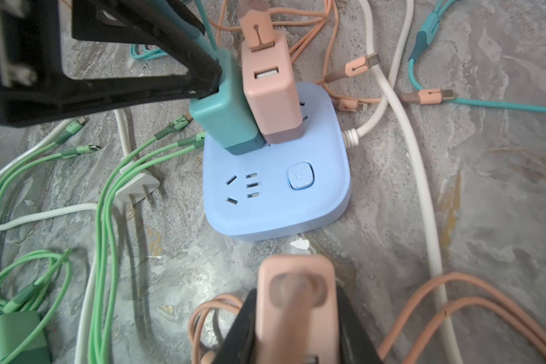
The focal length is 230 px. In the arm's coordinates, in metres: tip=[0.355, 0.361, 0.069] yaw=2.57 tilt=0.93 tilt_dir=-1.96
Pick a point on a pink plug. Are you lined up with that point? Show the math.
Pink plug: pixel (299, 274)
Where the gripper would land, going straight down: (286, 300)
Error right in the image ≈ 0.010 m
Error up in the image ≈ 0.009 m
Image right, in the arm's axes = (cos(yaw), sin(yaw)) = (cos(2.57), sin(2.57)) = (-0.841, 0.541)
Image up, in the arm's axes = (-sin(yaw), cos(yaw)) = (-0.541, -0.841)
Move = error right × image right + error up × image up = 0.010 × (-0.841, 0.541) + 0.009 × (-0.541, -0.841) = (-0.013, -0.002) m
Goal = tip + move = (0.355, 0.361) + (-0.013, -0.002) = (0.342, 0.359) m
Length of the move = √((-0.013)² + (-0.002)²) = 0.013 m
Lined up (within 0.02 m)? 0.013 < 0.02, so yes
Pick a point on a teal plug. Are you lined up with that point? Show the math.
Teal plug: pixel (226, 113)
Where the gripper would land, going straight down: (286, 300)
Error right in the image ≈ -0.027 m
Error up in the image ≈ 0.080 m
Image right, in the arm's axes = (cos(yaw), sin(yaw)) = (cos(2.57), sin(2.57)) = (-0.841, 0.541)
Image up, in the arm's axes = (-sin(yaw), cos(yaw)) = (-0.541, -0.841)
Move = error right × image right + error up × image up = -0.027 × (-0.841, 0.541) + 0.080 × (-0.541, -0.841) = (-0.021, -0.082) m
Goal = tip + move = (0.355, 0.361) + (-0.021, -0.082) = (0.334, 0.279) m
Length of the move = √((-0.021)² + (-0.082)²) = 0.085 m
Lined up (within 0.02 m)? 0.085 ≥ 0.02, so no
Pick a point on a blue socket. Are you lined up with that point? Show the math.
Blue socket: pixel (278, 198)
Where the gripper would land, going straight down: (286, 300)
Error right in the image ≈ -0.009 m
Error up in the image ≈ 0.049 m
Image right, in the arm's axes = (cos(yaw), sin(yaw)) = (cos(2.57), sin(2.57)) = (-0.841, 0.541)
Image up, in the arm's axes = (-sin(yaw), cos(yaw)) = (-0.541, -0.841)
Move = error right × image right + error up × image up = -0.009 × (-0.841, 0.541) + 0.049 × (-0.541, -0.841) = (-0.019, -0.046) m
Goal = tip + move = (0.355, 0.361) + (-0.019, -0.046) = (0.336, 0.315) m
Length of the move = √((-0.019)² + (-0.046)²) = 0.050 m
Lined up (within 0.02 m)? 0.050 ≥ 0.02, so no
